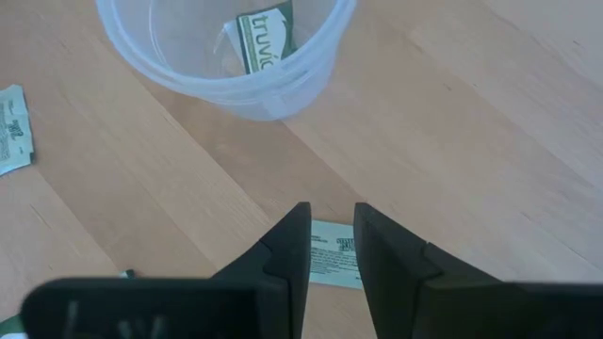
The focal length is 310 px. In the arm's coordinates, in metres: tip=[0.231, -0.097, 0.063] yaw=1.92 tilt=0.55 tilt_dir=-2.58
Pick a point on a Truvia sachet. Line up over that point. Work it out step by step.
Truvia sachet: at (264, 38)
Going straight down, the gripper lands at: (333, 221)
Gap right in the image ≈ -0.042 m
Gap up in the image ≈ 0.118 m
Image right, in the arm's axes = (cos(yaw), sin(yaw)) = (cos(1.92), sin(1.92)) = (-0.342, 0.940)
Image up, in the arm's axes = (-sin(yaw), cos(yaw)) = (-0.940, -0.342)
Move = gap right · image right + gap up · image up = -0.042 · (-0.342, 0.940) + 0.118 · (-0.940, -0.342) = (-0.097, -0.080) m
Target = tip + move = (0.231, -0.097) + (-0.097, -0.080) = (0.134, -0.177) m
Length of the move = √((-0.097)² + (-0.080)²) = 0.126 m
Lined up before moving (within 0.02 m)? 0.126 ≥ 0.02, so no
